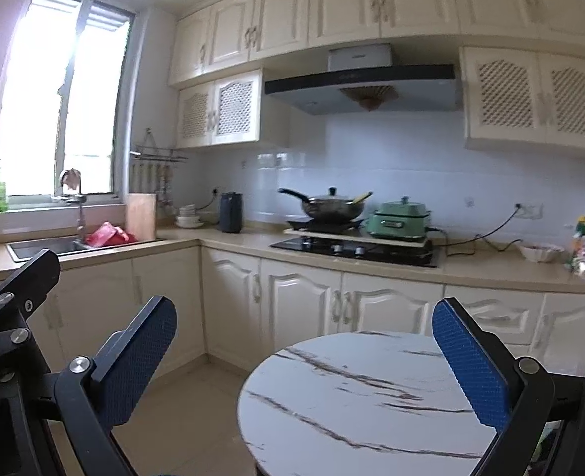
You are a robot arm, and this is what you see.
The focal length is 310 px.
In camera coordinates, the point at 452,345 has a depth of 0.1 m.
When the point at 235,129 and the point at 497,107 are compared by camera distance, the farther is the point at 235,129.
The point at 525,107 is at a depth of 1.0 m.
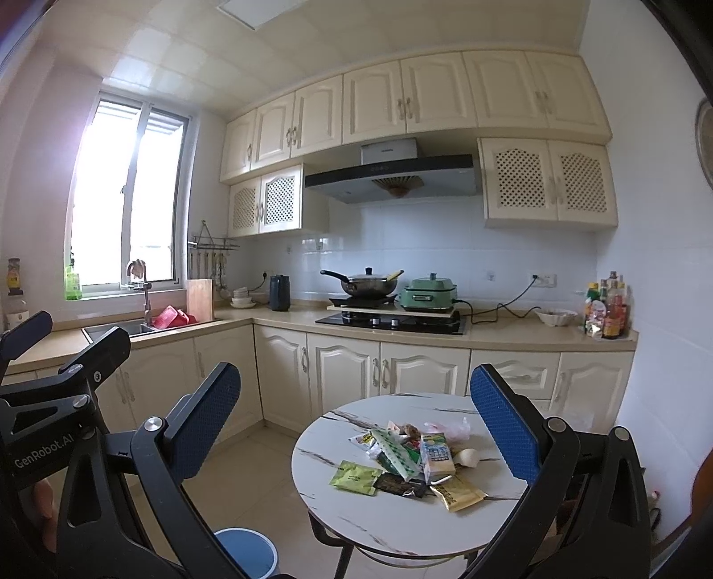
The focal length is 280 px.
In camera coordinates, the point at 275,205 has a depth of 1.9 m.
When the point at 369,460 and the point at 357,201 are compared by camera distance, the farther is the point at 357,201.
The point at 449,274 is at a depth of 1.7 m.
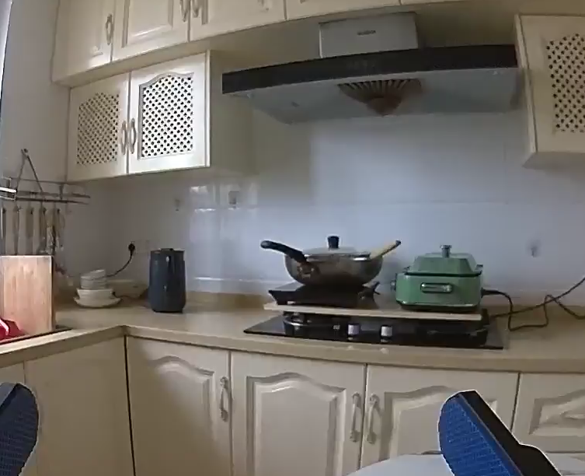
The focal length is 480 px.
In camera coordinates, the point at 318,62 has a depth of 1.6 m.
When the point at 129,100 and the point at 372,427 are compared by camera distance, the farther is the point at 129,100.
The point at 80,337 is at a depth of 1.5 m.
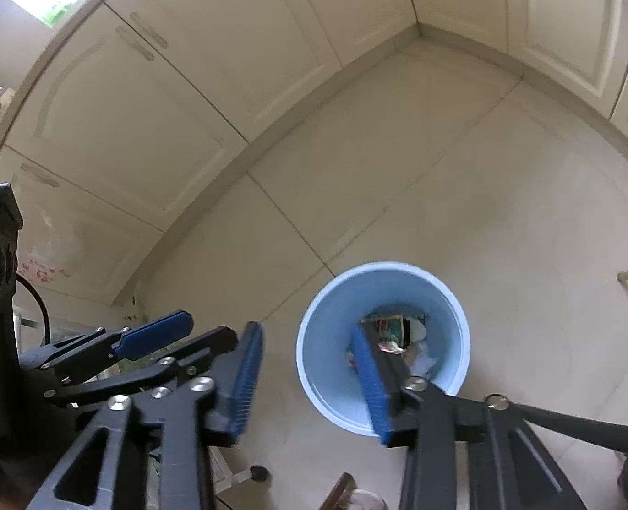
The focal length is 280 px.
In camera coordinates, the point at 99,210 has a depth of 0.7 m.
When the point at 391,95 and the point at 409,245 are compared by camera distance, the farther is the point at 391,95.
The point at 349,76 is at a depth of 0.9 m.
